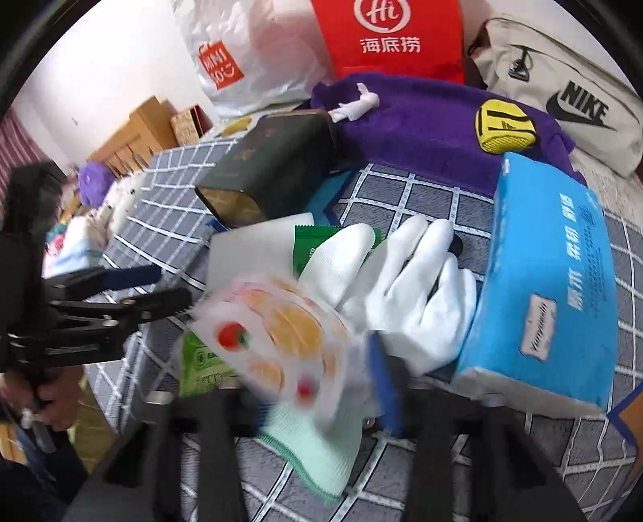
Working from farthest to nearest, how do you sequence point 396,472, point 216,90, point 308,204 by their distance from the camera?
point 216,90 > point 308,204 > point 396,472

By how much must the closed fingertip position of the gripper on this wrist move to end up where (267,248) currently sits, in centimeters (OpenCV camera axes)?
(-4.0, -5.3, 3.0)

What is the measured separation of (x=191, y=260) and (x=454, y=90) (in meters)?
0.406

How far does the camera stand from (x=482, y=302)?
10.6 centimetres

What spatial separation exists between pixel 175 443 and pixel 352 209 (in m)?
0.193

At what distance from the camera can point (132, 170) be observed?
1017mm

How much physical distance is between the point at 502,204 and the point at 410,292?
0.079 metres

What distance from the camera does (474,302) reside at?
0.121 metres

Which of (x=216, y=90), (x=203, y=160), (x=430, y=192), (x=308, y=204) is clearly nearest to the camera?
(x=430, y=192)

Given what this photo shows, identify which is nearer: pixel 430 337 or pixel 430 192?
pixel 430 337

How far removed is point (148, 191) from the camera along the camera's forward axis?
1.163 feet

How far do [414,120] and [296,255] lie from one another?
24.2cm

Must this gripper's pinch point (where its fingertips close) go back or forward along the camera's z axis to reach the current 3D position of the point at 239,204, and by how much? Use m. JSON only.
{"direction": "forward", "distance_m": 0.045}

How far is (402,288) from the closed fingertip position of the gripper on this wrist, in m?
0.049

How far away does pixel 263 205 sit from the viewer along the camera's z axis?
0.167 m

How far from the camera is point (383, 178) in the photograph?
211 millimetres

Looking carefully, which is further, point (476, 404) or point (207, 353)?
point (207, 353)

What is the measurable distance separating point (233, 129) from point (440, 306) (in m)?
0.455

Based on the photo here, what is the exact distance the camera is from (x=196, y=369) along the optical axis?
0.130m

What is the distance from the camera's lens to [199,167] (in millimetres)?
314

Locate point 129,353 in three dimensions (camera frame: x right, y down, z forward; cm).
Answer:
(-19.9, 8.1, 18.1)

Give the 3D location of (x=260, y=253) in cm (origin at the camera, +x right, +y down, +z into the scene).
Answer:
(-4.3, -1.3, 15.8)

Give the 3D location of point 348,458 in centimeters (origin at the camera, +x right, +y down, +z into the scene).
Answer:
(1.1, 9.6, 10.2)

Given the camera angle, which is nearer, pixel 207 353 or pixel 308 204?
pixel 207 353

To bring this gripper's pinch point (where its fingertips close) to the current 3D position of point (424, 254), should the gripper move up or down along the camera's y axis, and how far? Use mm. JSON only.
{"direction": "up", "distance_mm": 48}

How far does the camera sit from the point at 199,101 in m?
0.598

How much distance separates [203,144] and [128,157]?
43.87 inches
